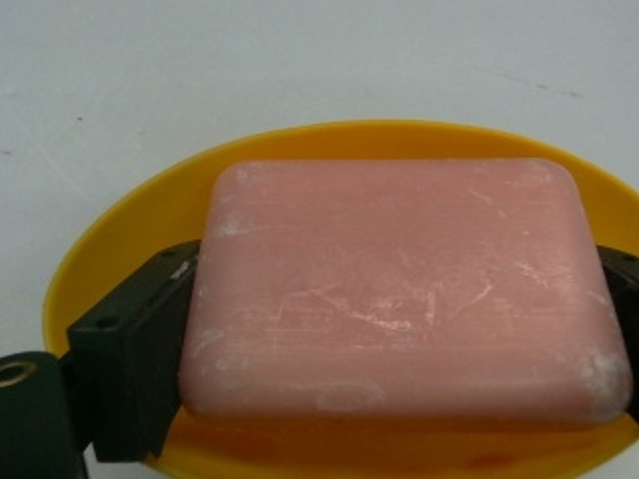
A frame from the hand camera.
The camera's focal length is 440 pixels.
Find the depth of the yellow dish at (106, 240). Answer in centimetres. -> roughly 9.7 centimetres
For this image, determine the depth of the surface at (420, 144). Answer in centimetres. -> roughly 10.4 centimetres
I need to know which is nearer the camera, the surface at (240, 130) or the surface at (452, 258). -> the surface at (452, 258)
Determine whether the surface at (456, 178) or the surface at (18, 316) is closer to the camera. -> the surface at (456, 178)
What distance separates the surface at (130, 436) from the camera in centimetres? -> roughly 6.7 centimetres
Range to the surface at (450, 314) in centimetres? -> roughly 6.6 centimetres
